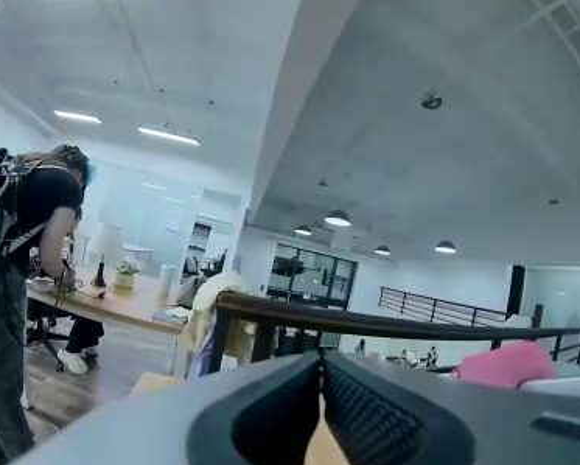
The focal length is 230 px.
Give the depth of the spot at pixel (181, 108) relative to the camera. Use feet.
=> 13.5
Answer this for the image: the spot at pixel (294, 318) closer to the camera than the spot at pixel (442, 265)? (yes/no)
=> yes
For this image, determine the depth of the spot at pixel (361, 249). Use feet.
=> 22.1
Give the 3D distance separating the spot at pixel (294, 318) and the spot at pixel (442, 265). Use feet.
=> 21.7
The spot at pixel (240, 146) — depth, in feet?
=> 16.3
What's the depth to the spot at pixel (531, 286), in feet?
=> 12.4
